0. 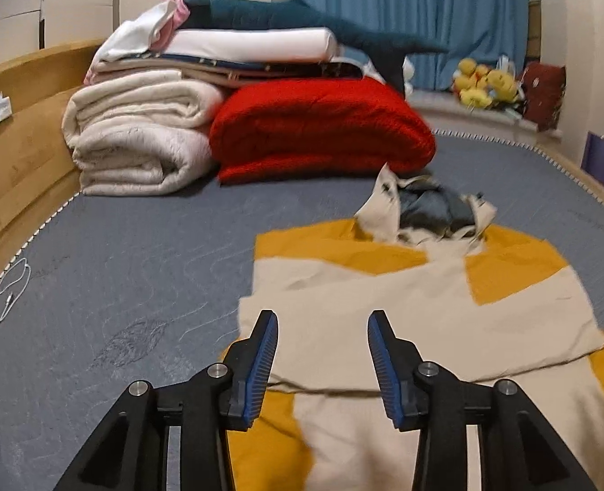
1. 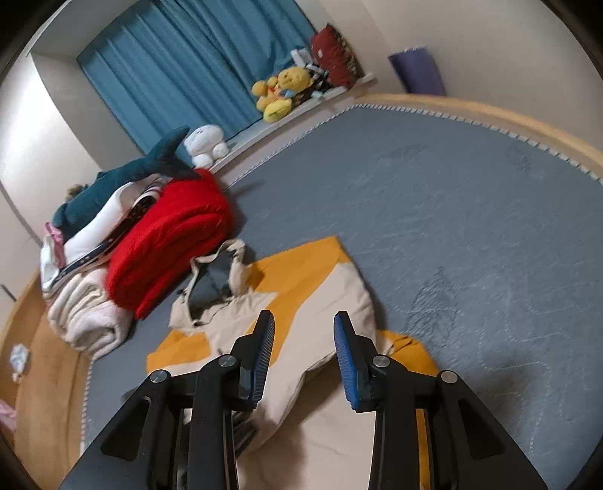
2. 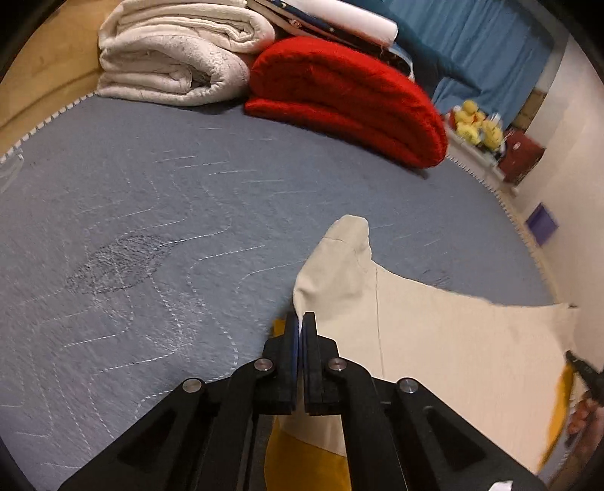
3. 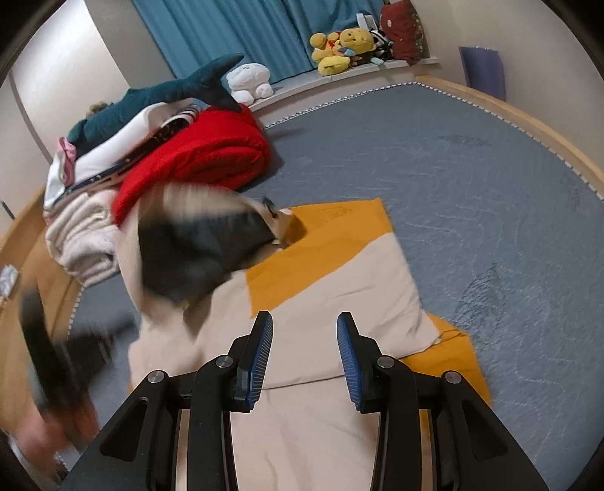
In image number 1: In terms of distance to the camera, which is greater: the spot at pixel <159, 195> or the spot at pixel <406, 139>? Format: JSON {"answer": "spot at pixel <159, 195>"}
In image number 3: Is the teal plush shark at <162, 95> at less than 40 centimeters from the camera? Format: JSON {"answer": false}
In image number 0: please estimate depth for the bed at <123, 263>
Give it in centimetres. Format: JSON {"answer_cm": 47.6}
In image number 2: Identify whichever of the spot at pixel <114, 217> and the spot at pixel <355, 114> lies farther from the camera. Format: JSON {"answer": "spot at pixel <355, 114>"}
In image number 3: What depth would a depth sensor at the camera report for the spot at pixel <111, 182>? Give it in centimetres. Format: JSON {"answer_cm": 61.5}
